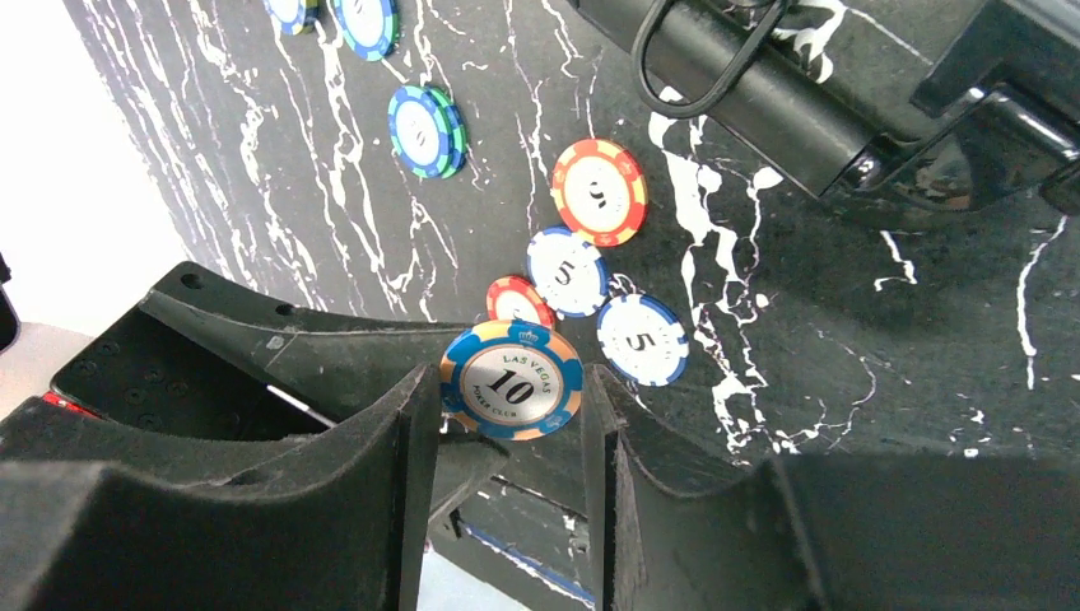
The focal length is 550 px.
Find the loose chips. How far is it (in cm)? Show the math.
Pixel: (567, 270)
Opposite edges: (533, 237), (601, 305)
Apparent span = √((601 - 533)² + (305 - 237)²) = 96 px
True span ≈ 4.1 cm
Depth = focal length × true span / apparent span = 550 × 4.1 / 96 = 23.5 cm
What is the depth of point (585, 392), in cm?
12.1
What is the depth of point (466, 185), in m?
0.248
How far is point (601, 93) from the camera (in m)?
0.186
